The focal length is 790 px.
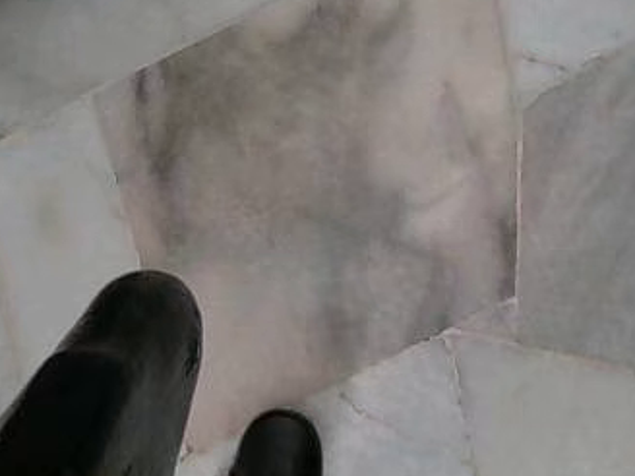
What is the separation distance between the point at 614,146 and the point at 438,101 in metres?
0.147

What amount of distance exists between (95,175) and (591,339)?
0.423 m

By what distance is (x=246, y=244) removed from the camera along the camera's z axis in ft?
2.081

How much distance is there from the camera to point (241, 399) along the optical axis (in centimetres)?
62.6

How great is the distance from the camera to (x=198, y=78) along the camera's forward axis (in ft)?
2.110

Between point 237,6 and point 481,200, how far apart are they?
258 mm

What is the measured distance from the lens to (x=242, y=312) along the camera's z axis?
63.1 centimetres

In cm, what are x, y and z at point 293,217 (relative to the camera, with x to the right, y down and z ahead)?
(-2.0, -1.7, 63.6)

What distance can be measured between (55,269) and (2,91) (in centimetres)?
15.6

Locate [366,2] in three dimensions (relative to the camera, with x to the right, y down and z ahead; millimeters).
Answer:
(41, -196, 645)

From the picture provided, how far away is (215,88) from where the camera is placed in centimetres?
64.3

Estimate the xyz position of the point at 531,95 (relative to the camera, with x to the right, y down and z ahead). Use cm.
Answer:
(17.5, -11.7, 63.8)

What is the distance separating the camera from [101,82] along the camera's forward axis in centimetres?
64.3

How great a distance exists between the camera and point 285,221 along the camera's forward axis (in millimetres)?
636

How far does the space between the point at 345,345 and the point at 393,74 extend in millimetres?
225

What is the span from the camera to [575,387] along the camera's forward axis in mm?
621

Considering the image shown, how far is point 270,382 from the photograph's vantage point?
2.057 ft

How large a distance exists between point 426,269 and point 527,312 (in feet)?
0.287
